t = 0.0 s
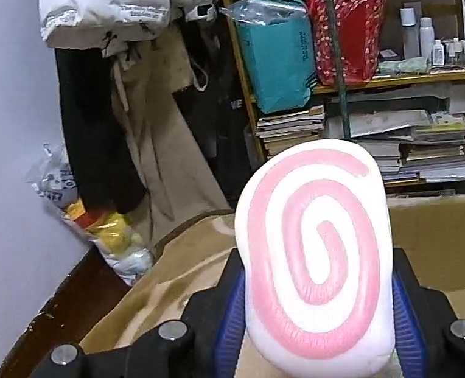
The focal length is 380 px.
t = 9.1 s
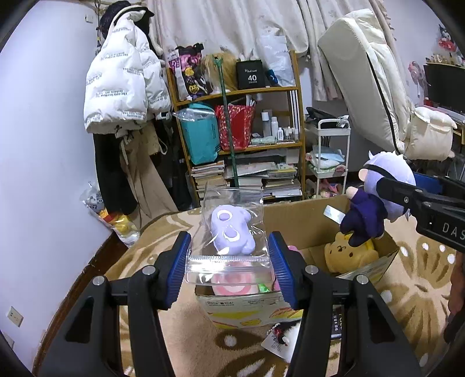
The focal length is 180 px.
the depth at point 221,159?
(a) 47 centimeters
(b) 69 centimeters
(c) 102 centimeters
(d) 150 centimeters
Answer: c
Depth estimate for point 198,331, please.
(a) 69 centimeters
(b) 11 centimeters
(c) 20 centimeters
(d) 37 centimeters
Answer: c
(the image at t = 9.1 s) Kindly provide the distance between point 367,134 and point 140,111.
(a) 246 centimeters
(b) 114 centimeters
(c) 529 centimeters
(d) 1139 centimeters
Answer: b
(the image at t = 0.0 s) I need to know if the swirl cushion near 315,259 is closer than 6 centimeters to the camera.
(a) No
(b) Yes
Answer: a
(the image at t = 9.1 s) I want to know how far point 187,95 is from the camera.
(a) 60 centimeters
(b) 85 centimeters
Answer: b
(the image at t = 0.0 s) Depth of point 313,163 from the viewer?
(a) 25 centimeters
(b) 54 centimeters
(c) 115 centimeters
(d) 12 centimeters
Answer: d
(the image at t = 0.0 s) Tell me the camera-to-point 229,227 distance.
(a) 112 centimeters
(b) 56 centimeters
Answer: b
